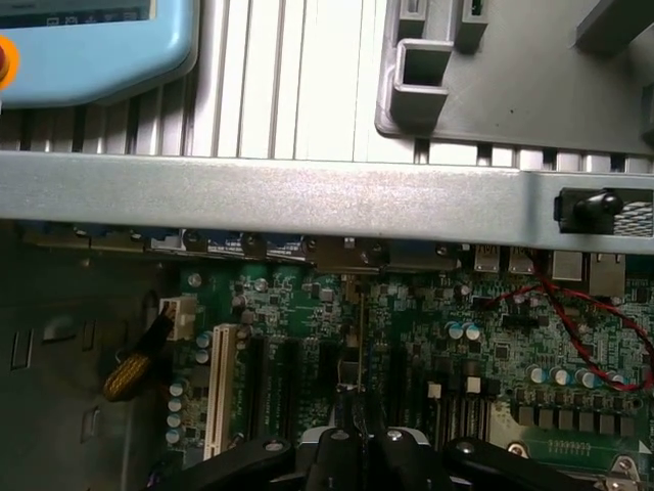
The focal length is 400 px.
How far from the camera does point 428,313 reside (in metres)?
0.233

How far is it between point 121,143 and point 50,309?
153 mm

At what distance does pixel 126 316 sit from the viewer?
0.688 feet

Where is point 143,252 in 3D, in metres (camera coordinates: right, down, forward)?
(-0.064, 0.001, 0.140)

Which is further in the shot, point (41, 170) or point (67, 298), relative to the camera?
point (67, 298)

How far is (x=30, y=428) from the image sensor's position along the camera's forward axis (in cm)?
15.3

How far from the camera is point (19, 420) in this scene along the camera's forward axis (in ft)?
0.488

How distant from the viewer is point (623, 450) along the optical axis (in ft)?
0.711

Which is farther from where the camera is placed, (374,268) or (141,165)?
(374,268)

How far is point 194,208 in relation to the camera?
0.092 meters

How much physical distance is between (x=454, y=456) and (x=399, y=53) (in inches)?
7.94

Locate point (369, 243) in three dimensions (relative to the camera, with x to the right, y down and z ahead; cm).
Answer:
(1.3, -0.2, 12.6)

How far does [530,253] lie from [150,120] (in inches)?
9.93

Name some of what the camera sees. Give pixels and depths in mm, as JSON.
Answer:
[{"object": "gpu", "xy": [361, 338], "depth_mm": 230}]

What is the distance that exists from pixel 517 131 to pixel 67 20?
288 millimetres

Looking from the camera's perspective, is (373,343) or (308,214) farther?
(373,343)

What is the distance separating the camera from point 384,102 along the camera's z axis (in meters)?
0.257

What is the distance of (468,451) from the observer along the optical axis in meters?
0.099
